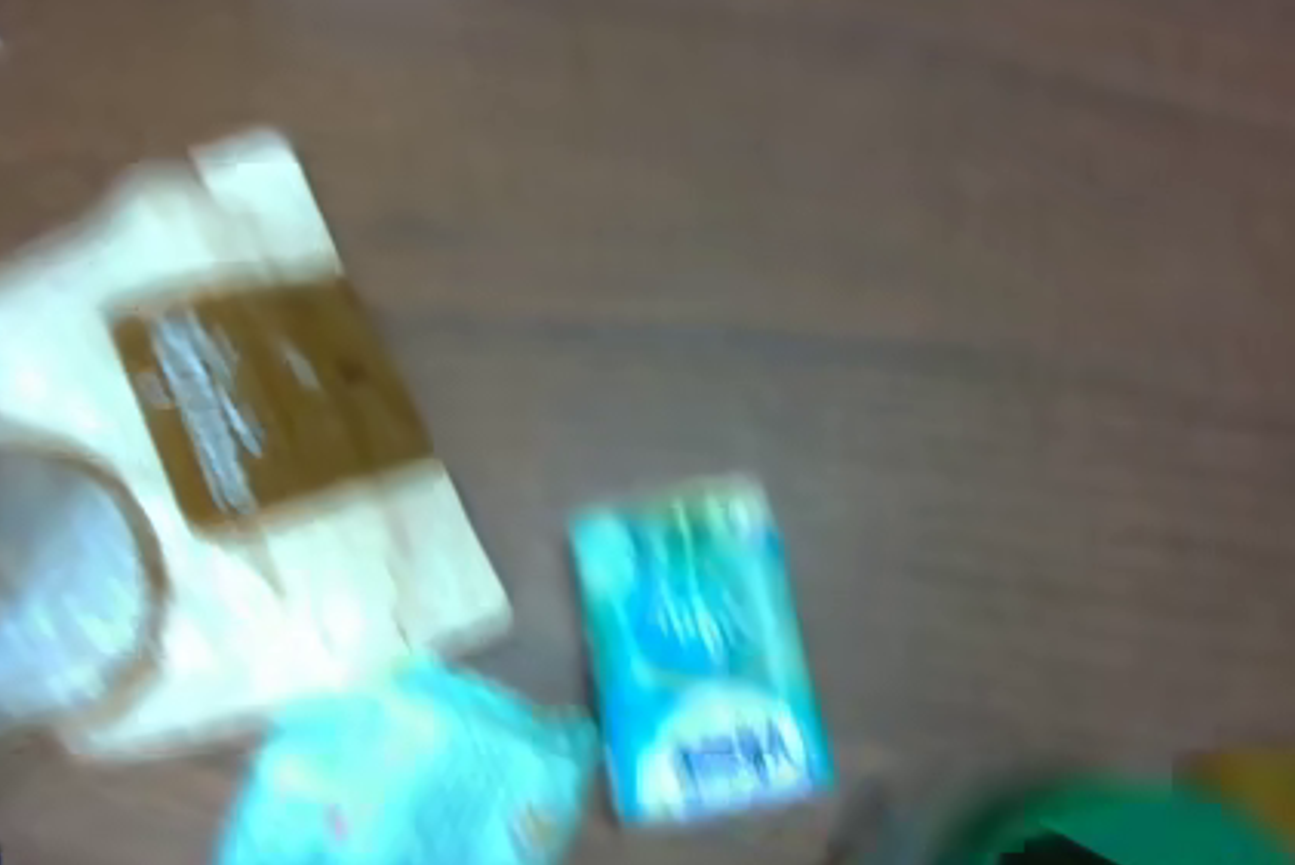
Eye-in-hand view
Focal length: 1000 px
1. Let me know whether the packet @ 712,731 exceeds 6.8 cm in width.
No.
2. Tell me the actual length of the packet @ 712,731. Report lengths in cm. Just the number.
7.6
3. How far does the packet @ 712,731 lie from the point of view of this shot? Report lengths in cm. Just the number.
23.4
